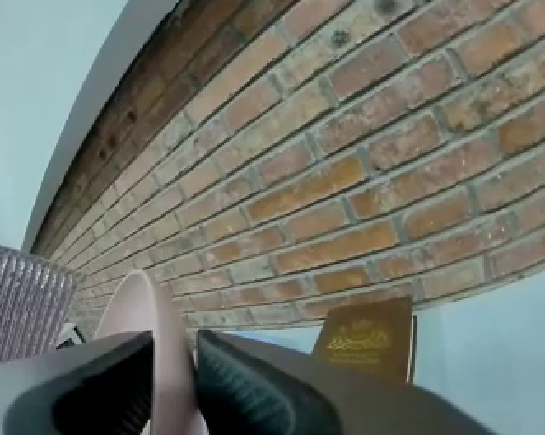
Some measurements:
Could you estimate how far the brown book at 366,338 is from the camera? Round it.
39 centimetres
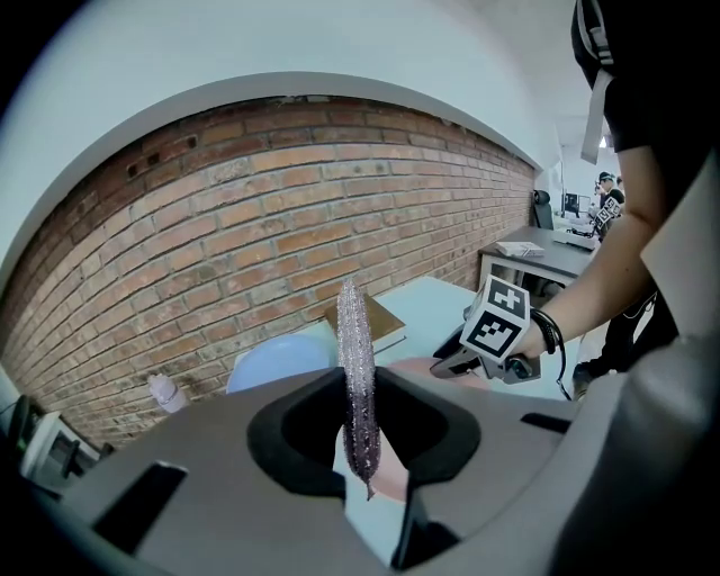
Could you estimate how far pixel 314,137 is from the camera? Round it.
40 centimetres
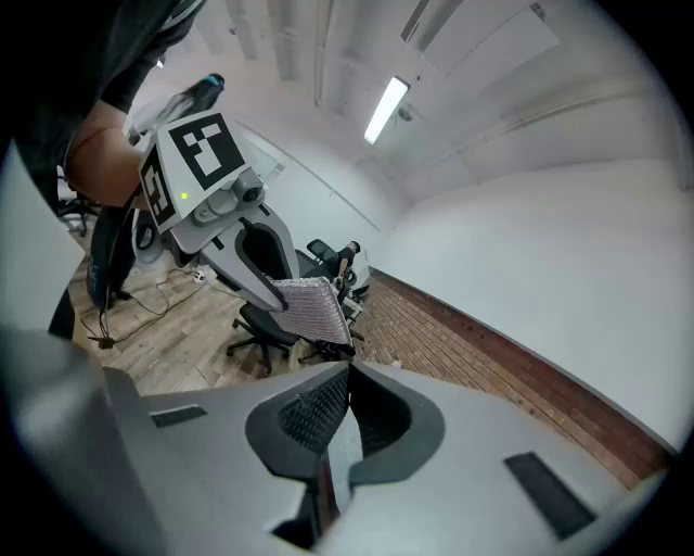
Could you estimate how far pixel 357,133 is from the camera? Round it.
261 centimetres
